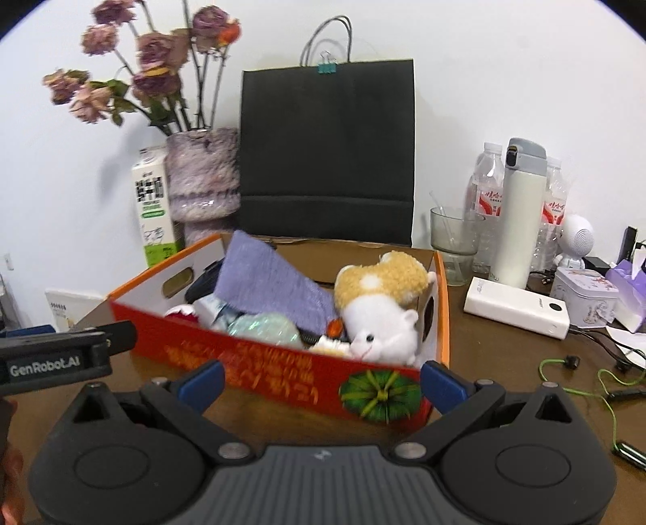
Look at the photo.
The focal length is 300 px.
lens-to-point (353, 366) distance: 18.9 cm
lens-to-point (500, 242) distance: 36.9 cm
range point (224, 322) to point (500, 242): 37.2 cm
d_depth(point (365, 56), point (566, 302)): 7.1 cm
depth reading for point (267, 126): 37.9 cm
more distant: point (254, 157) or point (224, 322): point (254, 157)
